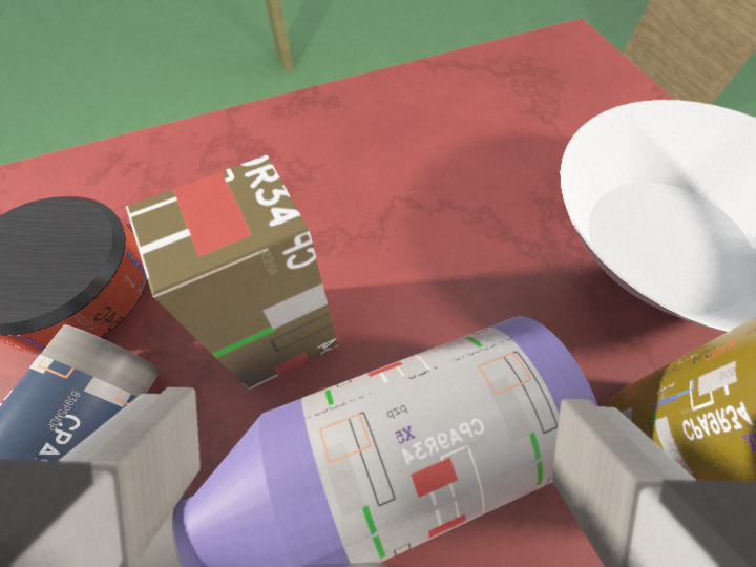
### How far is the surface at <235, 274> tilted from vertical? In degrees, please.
0

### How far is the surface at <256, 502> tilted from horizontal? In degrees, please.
31

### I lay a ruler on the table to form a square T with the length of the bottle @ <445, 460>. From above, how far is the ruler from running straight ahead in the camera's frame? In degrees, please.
21

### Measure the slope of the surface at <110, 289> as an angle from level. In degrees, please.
89

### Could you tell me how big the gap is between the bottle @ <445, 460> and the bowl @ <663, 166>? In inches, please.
2.1

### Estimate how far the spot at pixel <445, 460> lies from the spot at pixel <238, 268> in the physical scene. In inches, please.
3.6

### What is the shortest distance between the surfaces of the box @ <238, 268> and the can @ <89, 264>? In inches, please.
2.1

